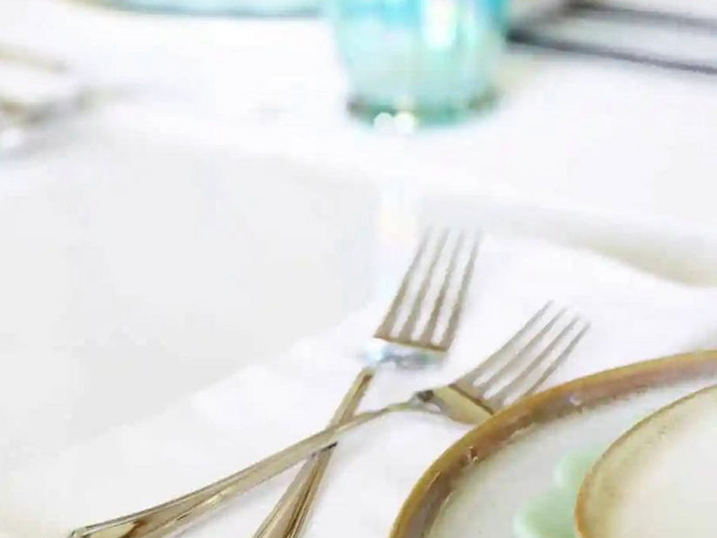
From the silver fork seen at (443, 401), how far is the fork tine seen at (459, 296)?
Answer: 3.1 in
